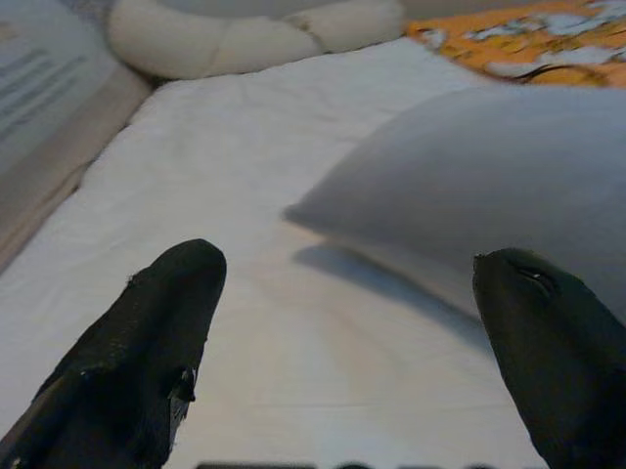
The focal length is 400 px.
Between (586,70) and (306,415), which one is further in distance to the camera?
(586,70)

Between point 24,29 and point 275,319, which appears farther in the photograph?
point 24,29

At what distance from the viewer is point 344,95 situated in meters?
0.79

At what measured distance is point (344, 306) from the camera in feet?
1.17

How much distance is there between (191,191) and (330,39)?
652 millimetres

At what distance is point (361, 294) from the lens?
364 millimetres

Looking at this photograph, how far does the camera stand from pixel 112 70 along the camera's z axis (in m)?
0.86

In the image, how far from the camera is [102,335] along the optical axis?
63 millimetres

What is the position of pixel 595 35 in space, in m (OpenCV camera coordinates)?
(0.561, -0.404, 0.817)

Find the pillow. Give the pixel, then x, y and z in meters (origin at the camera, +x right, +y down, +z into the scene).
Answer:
(488, 186), at (0.107, -0.031, 0.253)

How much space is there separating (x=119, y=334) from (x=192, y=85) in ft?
3.32

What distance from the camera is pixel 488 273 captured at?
9.6 cm

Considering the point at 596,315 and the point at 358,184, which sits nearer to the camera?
the point at 596,315

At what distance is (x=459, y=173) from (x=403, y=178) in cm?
4.1

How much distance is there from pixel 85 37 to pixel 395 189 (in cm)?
82.9

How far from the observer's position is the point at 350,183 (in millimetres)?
323

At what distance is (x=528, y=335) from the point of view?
0.08 m

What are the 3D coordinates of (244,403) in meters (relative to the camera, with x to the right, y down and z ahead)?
(-0.054, 0.123, 0.294)
